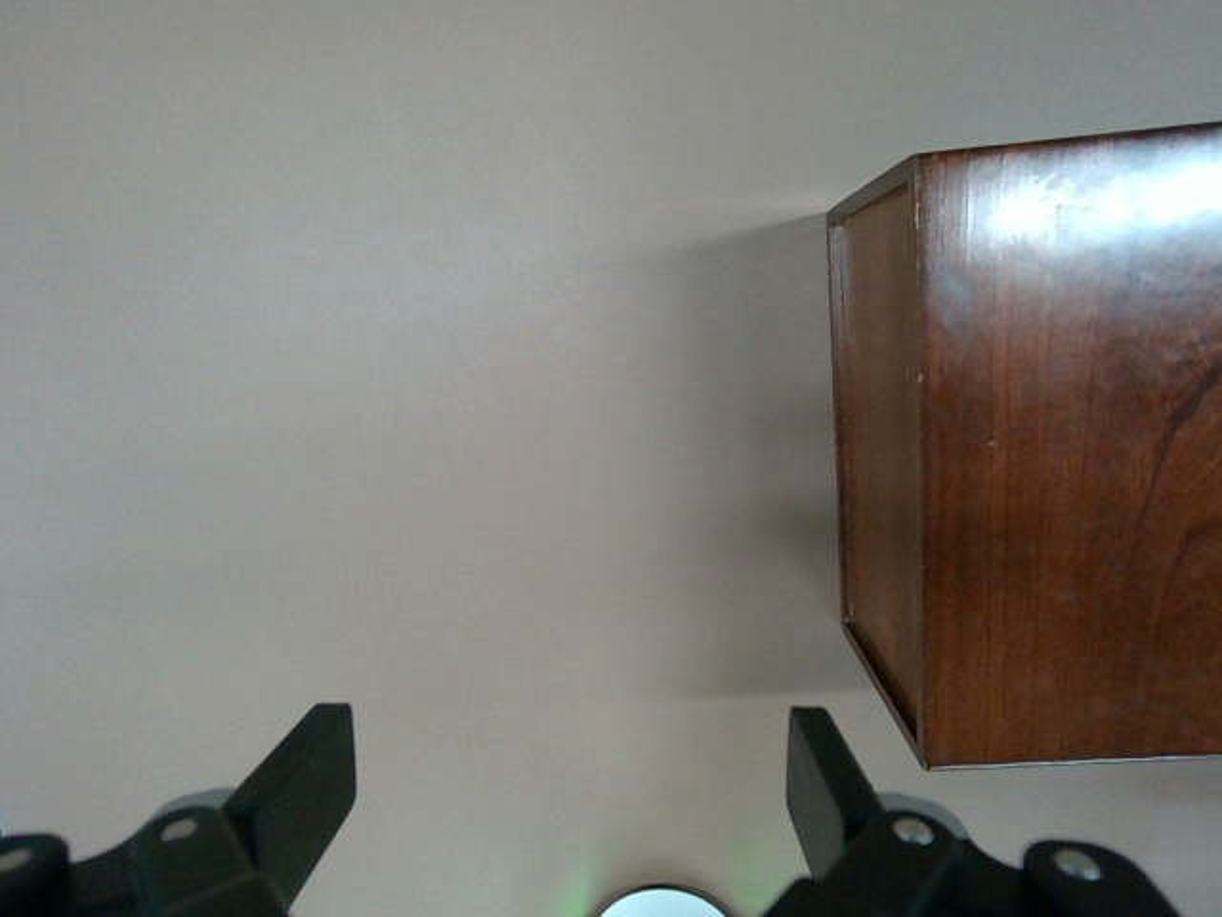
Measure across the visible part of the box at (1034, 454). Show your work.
Actual size ≈ 34.0 cm
Opposite edges: (1022, 143), (1046, 761)
Apparent size = √((1046 - 1022)² + (761 - 143)²) = 618 px
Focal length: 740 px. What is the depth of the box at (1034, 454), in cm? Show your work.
Distance = focal length · actual size / apparent size = 740 · 34.0 / 618 = 40.7 cm
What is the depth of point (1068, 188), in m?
0.37
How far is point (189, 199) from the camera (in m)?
0.60
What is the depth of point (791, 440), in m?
0.61
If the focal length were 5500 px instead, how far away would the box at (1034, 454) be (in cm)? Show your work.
Distance = focal length · actual size / apparent size = 5500 · 34.0 / 618 = 302.6 cm
